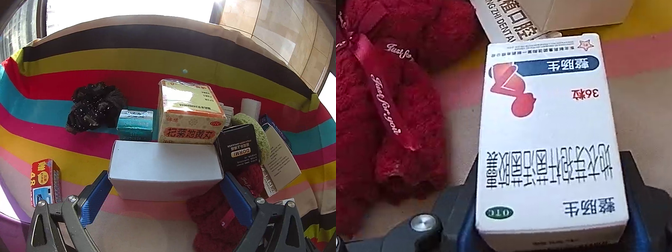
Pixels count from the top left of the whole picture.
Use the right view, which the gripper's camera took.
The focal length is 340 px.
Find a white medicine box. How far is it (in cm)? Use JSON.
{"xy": [550, 140], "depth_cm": 9.4}
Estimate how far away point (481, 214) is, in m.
0.083
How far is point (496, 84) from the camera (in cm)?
10.7
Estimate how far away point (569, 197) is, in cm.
8.5
